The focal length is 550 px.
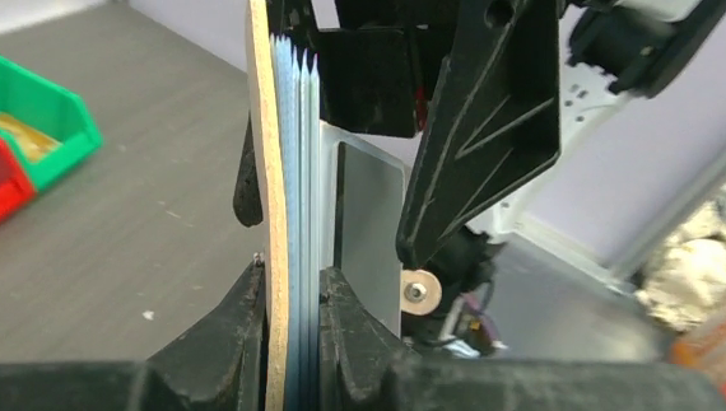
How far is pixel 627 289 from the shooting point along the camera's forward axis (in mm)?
908

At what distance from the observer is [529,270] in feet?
2.802

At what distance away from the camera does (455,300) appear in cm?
67.8

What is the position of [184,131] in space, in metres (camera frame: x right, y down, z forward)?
(-0.264, -0.109, 0.786)

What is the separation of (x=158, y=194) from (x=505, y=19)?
0.590m

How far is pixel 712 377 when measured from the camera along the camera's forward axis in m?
0.735

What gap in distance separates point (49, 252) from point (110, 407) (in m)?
0.610

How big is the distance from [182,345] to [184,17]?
1.027 meters

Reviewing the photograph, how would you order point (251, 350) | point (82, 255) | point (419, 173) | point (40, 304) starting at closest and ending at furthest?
point (251, 350) < point (419, 173) < point (40, 304) < point (82, 255)

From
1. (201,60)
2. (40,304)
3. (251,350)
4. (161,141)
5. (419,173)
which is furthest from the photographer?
(201,60)

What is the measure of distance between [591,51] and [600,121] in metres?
0.070

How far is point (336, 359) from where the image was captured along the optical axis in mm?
81

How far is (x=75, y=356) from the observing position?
1.588 ft

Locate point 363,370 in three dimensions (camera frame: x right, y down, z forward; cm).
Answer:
(0.0, 2.3, 7.6)

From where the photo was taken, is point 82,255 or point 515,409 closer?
point 515,409

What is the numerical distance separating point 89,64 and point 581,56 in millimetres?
697

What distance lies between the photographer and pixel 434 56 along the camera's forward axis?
22.3cm

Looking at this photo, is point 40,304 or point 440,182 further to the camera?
point 40,304

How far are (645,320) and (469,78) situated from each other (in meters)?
0.829

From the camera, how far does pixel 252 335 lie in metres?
0.094

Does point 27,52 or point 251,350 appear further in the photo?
point 27,52

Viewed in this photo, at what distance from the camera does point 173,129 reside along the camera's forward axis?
0.779m

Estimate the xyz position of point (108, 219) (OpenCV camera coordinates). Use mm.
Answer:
(-298, 16, 615)
